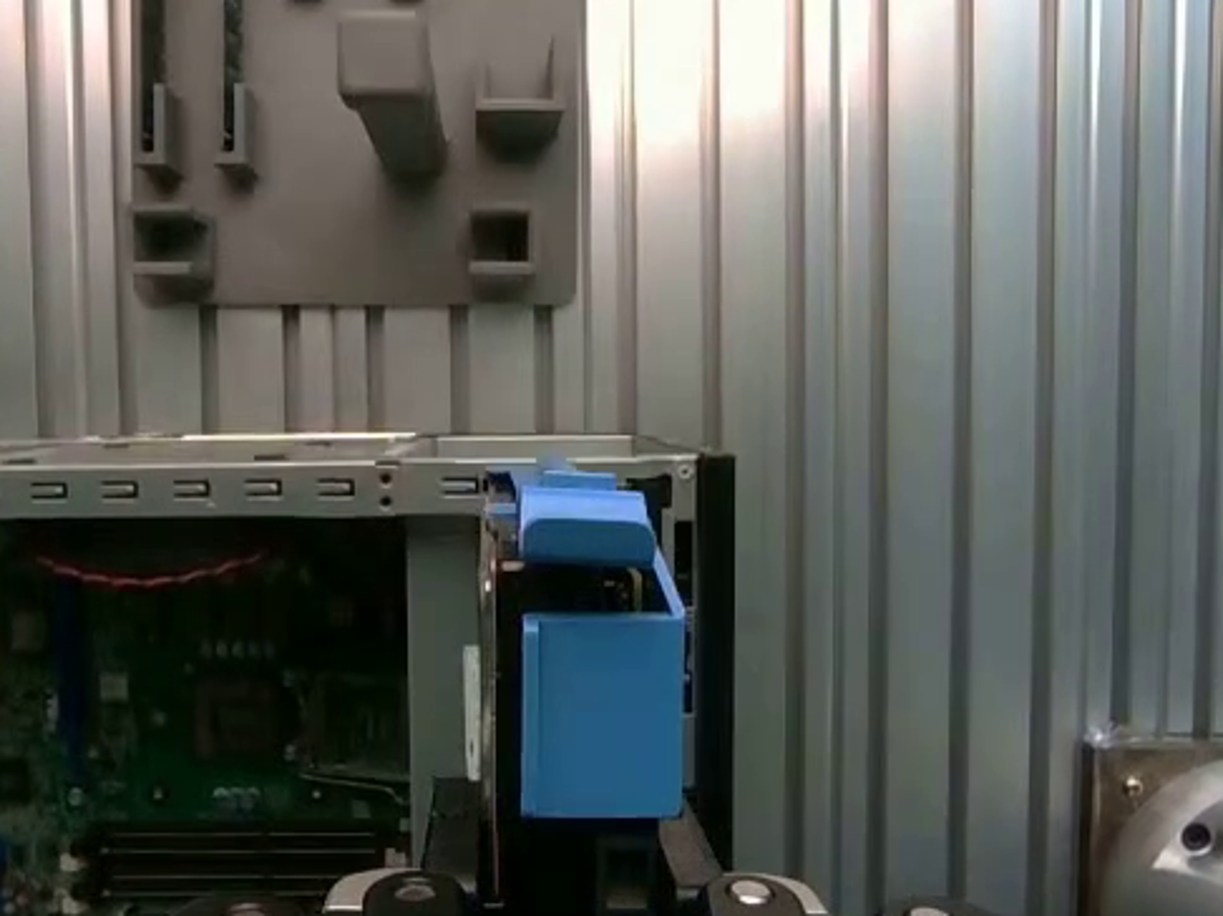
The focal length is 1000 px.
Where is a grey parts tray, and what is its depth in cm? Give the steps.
Position in the image: (421, 197)
Edge pixels: (134, 66), (580, 66)
Size in the image = 580 - 134 = 446 px
Actual size: about 19.9 cm
Depth = focal length * actual size / size in the image = 1000 * 19.9 / 446 = 44.6 cm
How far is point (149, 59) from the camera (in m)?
0.441
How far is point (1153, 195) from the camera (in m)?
0.463
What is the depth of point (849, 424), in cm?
46.9
